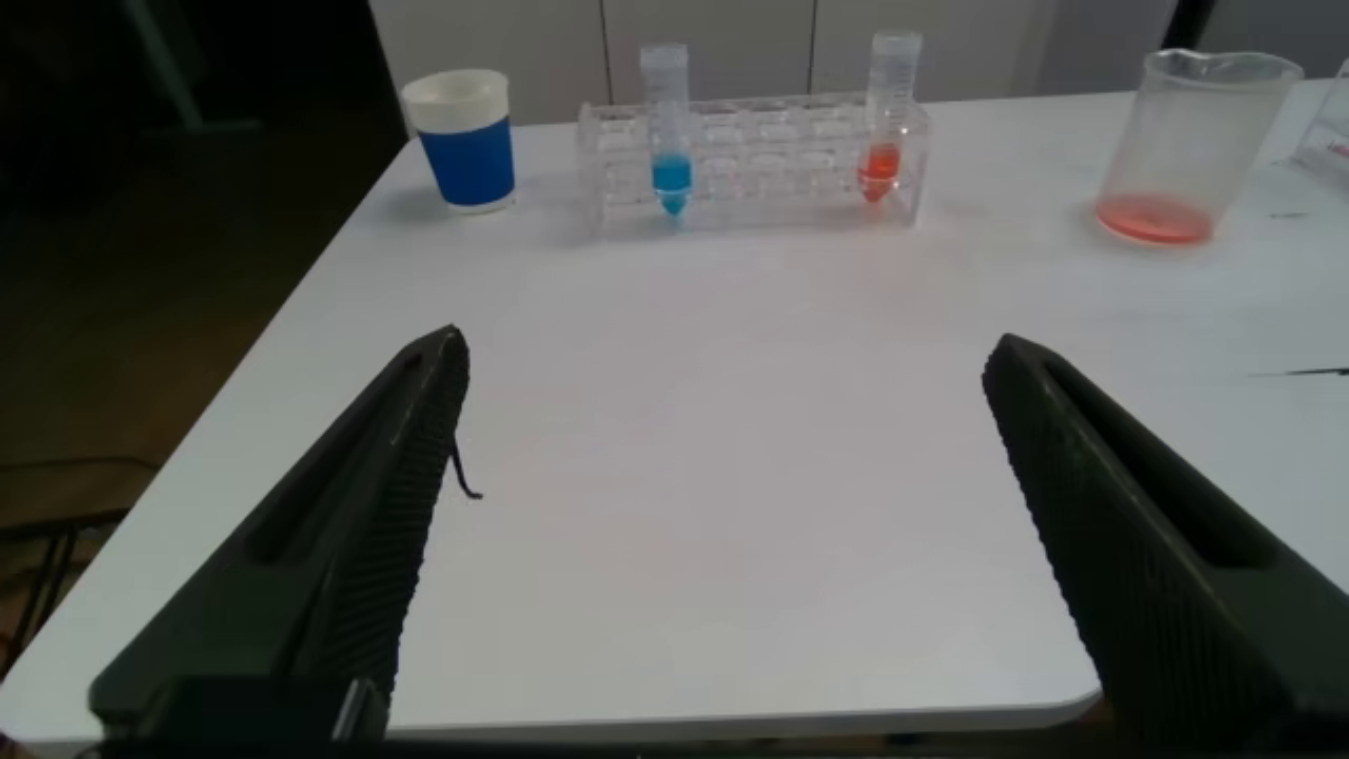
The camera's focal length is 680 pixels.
the blue-sleeved cup longest visible dimension: 11 centimeters
the blue-sleeved cup breadth: 6 centimeters
